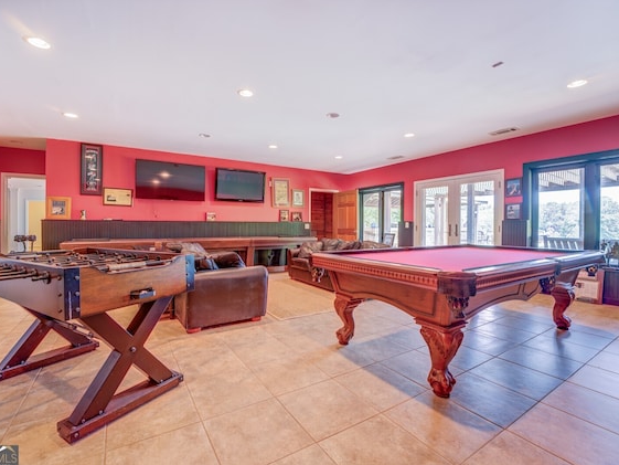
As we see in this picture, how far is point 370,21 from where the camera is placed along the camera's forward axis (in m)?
2.26

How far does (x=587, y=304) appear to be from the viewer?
4.27m

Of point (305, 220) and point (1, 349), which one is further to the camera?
point (305, 220)

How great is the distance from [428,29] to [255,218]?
5.69 m

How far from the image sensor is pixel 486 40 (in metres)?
2.51

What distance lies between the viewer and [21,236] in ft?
12.6

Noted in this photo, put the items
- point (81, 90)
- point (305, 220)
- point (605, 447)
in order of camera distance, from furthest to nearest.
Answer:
point (305, 220)
point (81, 90)
point (605, 447)

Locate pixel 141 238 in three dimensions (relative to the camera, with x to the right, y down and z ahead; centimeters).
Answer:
(-340, 11, 601)

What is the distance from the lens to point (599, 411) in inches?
71.0

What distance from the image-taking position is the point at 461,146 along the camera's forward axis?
5.88m

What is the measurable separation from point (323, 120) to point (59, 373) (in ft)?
13.4

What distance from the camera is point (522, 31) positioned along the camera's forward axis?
241 cm

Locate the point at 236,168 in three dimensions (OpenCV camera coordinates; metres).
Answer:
(-1.73, -1.51, 7.06)

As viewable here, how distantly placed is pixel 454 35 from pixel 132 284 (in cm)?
294

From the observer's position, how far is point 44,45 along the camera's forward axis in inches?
97.8

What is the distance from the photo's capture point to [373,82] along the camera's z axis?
3235 millimetres

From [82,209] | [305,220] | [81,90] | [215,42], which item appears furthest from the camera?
[305,220]

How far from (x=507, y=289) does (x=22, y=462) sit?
9.63 ft

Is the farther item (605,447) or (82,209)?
(82,209)

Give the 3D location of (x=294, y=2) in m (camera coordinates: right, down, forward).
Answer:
(-0.11, -1.57, 2.05)

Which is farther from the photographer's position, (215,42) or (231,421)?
(215,42)

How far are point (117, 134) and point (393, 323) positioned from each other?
206 inches

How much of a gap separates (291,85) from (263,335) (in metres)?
2.66
